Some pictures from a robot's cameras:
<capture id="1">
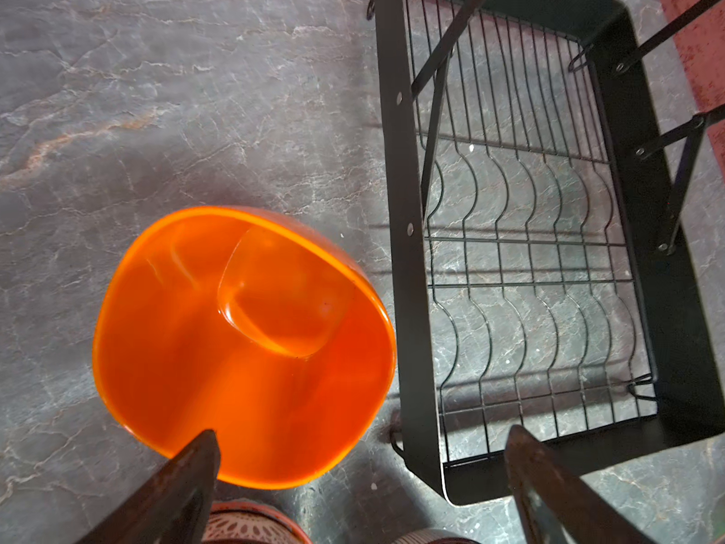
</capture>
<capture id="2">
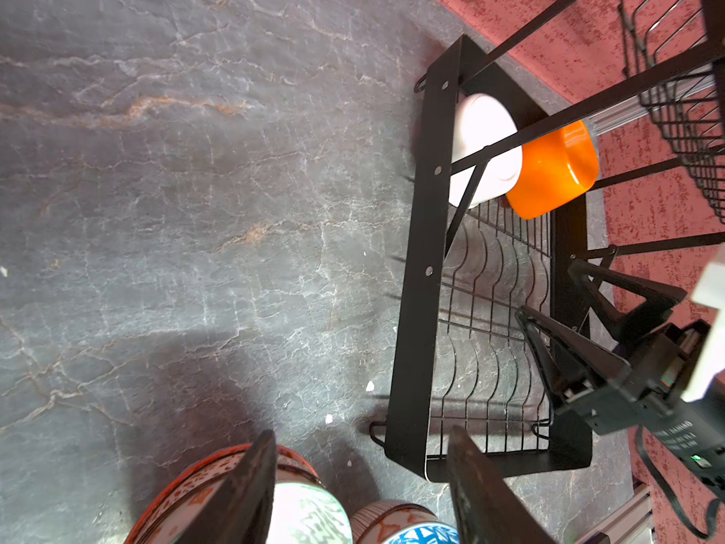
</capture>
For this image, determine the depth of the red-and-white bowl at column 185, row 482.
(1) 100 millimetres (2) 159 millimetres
(2)
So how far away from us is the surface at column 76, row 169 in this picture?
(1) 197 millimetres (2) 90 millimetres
(1)
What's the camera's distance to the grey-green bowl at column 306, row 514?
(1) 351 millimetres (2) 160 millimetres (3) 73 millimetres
(2)
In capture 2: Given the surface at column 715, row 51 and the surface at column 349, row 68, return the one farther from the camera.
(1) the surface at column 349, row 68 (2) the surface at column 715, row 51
(1)
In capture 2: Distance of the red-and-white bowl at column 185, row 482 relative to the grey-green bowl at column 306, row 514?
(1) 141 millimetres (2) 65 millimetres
(2)
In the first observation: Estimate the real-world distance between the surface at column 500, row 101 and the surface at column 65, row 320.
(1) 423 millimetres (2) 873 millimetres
(1)
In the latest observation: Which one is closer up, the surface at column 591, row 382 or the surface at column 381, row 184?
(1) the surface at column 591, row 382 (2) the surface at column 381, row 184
(1)
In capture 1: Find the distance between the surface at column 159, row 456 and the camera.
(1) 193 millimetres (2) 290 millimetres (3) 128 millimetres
(1)
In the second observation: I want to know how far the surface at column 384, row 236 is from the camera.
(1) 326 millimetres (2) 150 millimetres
(1)
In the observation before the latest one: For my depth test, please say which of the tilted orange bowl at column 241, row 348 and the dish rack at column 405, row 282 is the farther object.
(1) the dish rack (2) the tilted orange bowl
(1)
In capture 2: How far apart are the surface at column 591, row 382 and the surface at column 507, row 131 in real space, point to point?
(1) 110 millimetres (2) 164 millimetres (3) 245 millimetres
(3)
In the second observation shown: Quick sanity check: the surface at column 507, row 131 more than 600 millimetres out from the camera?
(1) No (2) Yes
(1)
